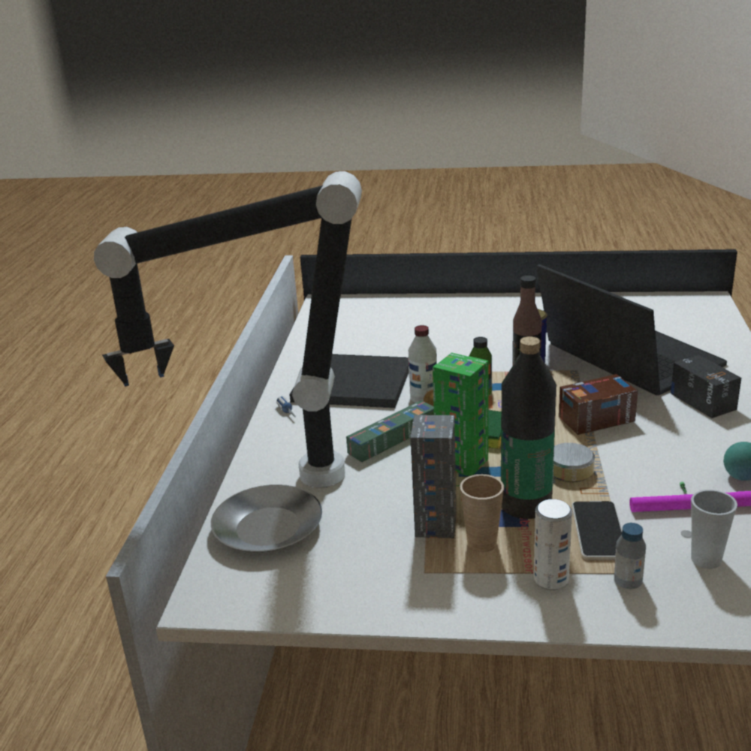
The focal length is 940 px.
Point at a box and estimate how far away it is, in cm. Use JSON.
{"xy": [706, 386], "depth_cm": 181.9}
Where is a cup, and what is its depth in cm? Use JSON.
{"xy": [710, 526], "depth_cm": 139.5}
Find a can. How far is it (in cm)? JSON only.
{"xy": [552, 544], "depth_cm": 136.9}
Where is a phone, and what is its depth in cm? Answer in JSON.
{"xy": [597, 529], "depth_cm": 152.5}
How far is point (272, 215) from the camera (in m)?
1.474
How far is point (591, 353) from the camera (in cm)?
203.8
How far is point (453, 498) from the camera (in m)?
1.500
